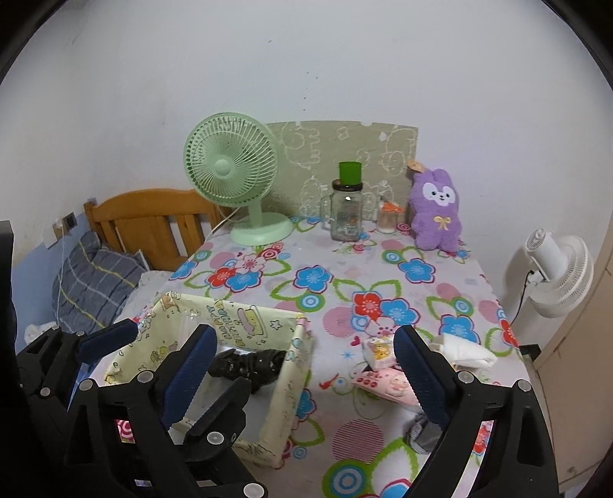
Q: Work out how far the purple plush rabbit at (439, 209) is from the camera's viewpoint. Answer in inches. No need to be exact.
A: 19 inches
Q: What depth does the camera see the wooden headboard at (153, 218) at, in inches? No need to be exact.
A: 31 inches
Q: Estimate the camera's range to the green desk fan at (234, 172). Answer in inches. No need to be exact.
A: 17 inches
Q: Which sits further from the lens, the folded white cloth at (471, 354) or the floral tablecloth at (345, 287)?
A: the floral tablecloth
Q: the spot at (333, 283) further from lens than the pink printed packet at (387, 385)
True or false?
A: true
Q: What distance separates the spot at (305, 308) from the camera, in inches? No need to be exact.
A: 15 inches
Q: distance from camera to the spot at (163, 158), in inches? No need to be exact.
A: 26 inches
